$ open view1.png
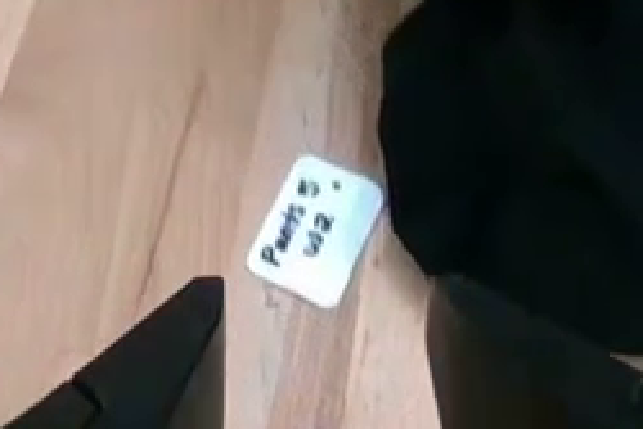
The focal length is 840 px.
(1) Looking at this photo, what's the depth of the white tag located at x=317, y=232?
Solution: It's 294 mm away.
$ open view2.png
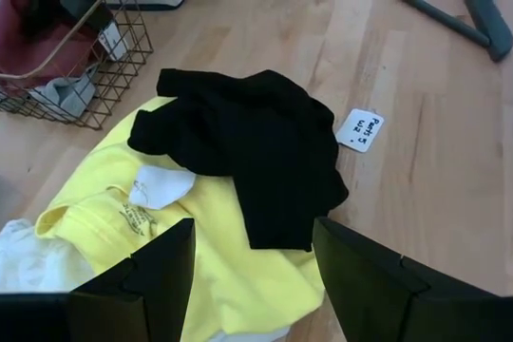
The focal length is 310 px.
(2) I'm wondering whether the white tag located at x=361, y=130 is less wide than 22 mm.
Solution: No
